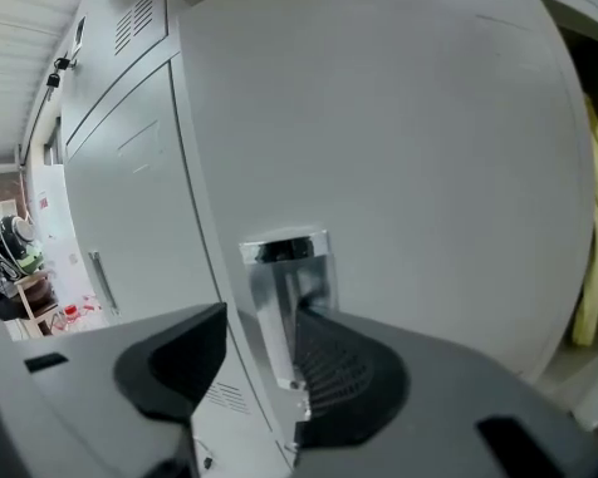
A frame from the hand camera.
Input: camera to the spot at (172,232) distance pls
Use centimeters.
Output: It's about 13.1 centimeters away.
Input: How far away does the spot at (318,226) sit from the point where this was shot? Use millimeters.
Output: I'd say 98 millimeters.
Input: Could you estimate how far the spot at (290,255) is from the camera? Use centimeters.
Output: Close to 9.8 centimeters.
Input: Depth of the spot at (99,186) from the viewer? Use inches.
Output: Maybe 5.4 inches.
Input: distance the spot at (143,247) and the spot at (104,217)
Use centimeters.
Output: Roughly 8.1 centimeters in a straight line.
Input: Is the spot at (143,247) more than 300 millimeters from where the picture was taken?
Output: no
